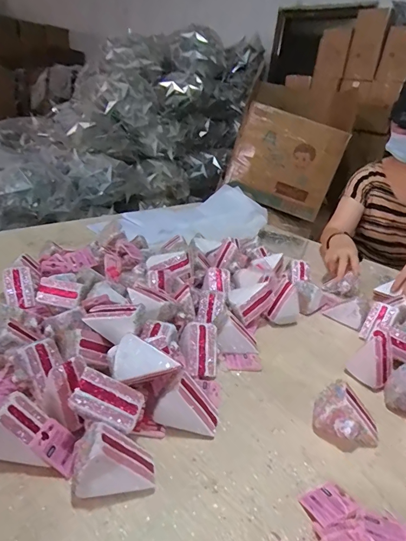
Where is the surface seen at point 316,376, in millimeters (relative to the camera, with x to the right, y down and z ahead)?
(199, 186, 671)

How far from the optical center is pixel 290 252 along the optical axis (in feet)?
3.997

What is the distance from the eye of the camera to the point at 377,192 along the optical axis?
131.9cm

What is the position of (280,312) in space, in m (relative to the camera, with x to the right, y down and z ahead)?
(0.159, 0.088, 0.791)

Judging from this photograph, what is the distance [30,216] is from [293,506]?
8.043 feet

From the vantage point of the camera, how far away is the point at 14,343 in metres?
0.592

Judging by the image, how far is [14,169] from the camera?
235.2 cm

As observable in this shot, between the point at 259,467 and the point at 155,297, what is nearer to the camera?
the point at 259,467

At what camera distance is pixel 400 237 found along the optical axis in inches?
51.28

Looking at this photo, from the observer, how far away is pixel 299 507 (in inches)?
17.47

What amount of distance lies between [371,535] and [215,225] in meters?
1.031

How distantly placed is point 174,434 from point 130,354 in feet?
0.416

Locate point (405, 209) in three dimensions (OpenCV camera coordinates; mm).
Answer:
(683, -207, 1296)

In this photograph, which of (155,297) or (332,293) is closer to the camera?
(155,297)

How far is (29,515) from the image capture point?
40.8 cm

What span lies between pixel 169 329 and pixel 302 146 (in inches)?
89.47

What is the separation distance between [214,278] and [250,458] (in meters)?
0.420

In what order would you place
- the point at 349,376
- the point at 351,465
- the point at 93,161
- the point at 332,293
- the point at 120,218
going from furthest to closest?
the point at 93,161, the point at 120,218, the point at 332,293, the point at 349,376, the point at 351,465

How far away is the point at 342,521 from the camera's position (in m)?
0.417

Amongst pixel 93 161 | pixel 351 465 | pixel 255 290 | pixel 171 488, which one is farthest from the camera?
pixel 93 161

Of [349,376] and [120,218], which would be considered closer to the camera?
[349,376]

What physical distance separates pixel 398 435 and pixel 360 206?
3.055 ft

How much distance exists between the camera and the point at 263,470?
48.7 cm
